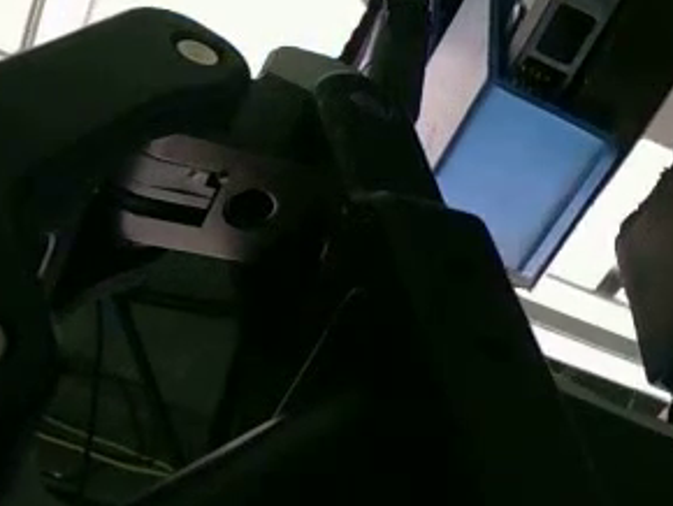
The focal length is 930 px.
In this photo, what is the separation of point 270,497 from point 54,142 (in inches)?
1.43

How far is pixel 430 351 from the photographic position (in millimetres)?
76

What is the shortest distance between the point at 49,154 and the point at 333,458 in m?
0.035

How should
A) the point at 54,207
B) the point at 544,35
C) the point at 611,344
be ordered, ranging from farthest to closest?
the point at 611,344 → the point at 544,35 → the point at 54,207

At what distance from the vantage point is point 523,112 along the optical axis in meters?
0.123

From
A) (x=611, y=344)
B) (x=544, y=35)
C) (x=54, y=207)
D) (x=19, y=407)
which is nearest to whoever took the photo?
(x=19, y=407)

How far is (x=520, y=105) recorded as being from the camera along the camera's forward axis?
12.2 centimetres

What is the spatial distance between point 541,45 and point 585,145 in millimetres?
15

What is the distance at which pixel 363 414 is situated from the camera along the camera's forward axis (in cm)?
8.2

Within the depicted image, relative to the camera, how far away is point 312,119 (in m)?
0.110

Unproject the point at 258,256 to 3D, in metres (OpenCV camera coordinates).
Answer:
(-0.008, 0.000, 0.106)

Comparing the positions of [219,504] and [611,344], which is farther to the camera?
[611,344]

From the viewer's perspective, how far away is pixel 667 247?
0.136 meters

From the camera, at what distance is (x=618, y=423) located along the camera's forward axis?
89 millimetres

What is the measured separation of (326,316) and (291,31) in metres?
0.206

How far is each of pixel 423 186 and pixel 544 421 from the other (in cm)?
3.6

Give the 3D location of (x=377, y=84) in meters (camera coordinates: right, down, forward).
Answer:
(0.005, -0.021, 0.117)

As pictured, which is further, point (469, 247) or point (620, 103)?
point (620, 103)

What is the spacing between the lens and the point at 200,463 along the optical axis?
74 mm

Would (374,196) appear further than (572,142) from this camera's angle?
No

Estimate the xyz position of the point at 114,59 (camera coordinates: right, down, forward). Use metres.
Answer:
(-0.023, -0.020, 0.098)

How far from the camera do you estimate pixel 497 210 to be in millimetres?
133

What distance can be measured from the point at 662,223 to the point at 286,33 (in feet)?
0.579
